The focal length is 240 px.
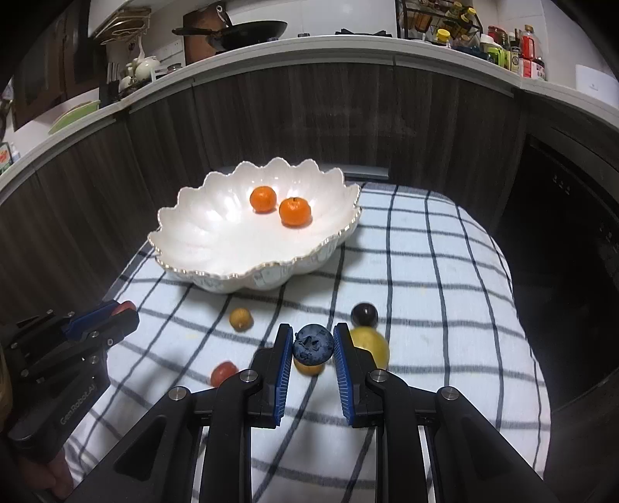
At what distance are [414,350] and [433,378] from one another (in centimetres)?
3.4

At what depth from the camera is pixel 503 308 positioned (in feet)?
0.694

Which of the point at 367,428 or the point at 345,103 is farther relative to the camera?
the point at 345,103

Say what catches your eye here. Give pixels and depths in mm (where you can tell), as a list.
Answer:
- pan (247,30)
- dark blue berry (313,344): 106 mm
- checked cloth (444,271): 269 mm

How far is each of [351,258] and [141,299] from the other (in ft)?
0.956

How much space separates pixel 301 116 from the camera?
0.566m

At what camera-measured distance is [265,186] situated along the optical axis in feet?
1.213

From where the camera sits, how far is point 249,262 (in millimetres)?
295

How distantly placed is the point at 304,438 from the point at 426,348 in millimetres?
137

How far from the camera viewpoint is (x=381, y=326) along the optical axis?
22.7 centimetres

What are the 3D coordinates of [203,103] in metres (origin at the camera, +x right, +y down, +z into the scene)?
(-0.339, -0.510, 0.558)

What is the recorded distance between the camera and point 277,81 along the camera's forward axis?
49.7 centimetres

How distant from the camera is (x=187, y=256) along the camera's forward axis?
29.5cm

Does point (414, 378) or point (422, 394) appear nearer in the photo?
point (422, 394)

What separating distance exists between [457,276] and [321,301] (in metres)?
0.172

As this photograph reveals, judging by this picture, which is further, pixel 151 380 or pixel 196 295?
pixel 196 295

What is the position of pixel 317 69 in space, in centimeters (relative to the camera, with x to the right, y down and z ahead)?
(1.2, -50.9, 46.0)

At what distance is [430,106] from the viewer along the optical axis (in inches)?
18.23
